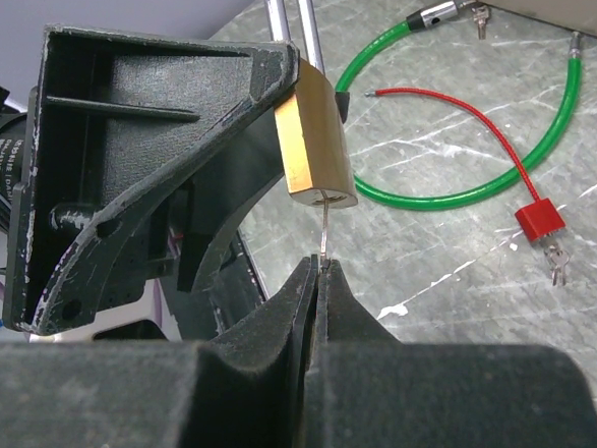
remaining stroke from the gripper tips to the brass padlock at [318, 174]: 1.4 cm
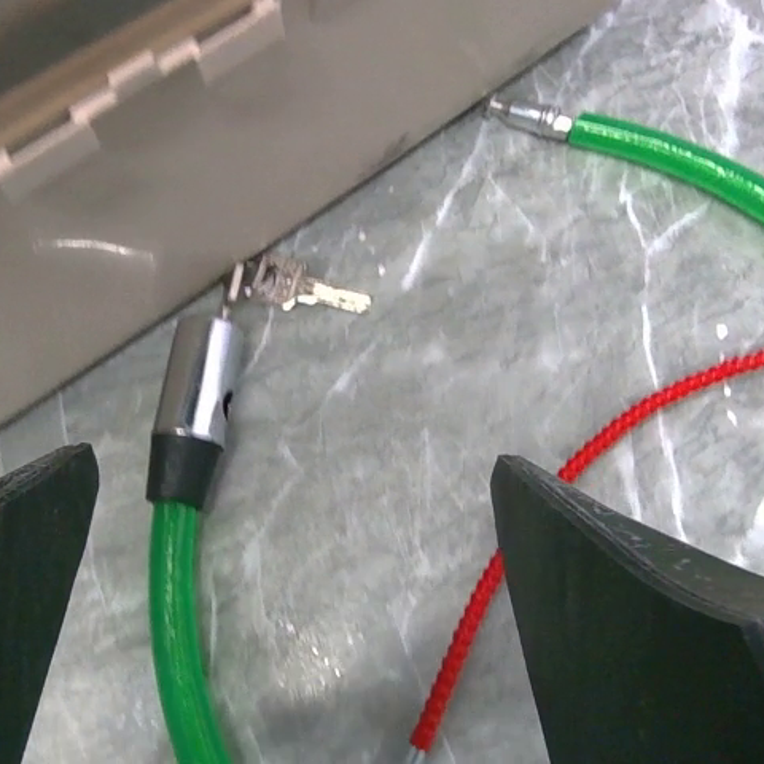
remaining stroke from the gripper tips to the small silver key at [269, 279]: 9.7 cm
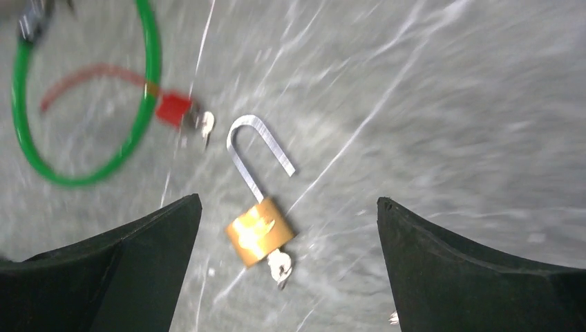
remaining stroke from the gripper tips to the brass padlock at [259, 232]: 5.2 cm
